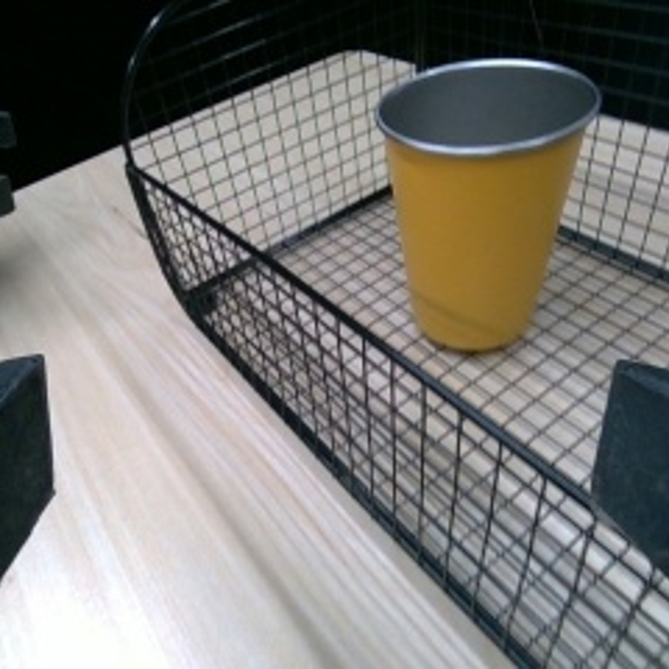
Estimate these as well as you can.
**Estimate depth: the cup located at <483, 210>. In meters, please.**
0.232

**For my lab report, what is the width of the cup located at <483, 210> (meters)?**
0.074

